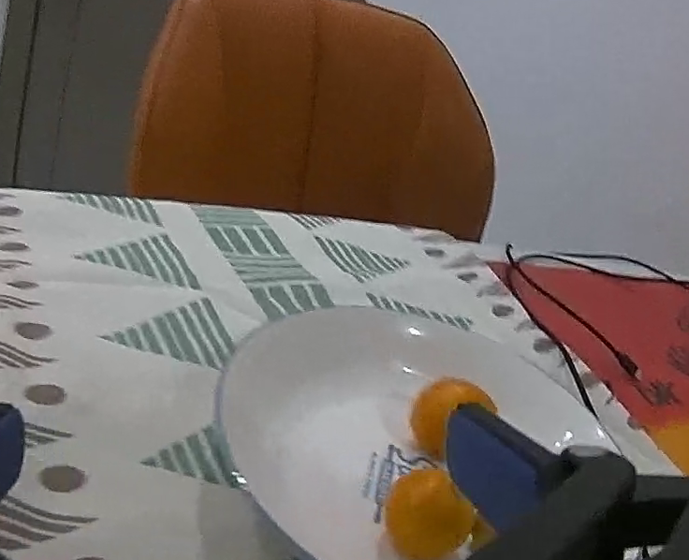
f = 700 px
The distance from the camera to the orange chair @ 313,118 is 81 cm.
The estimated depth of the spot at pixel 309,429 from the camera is 33 cm.
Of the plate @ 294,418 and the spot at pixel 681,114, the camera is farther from the spot at pixel 681,114.
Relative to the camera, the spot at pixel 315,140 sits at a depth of 82 cm.
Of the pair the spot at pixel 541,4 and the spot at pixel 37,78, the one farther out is the spot at pixel 37,78.
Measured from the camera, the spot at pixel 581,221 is 114 cm away.
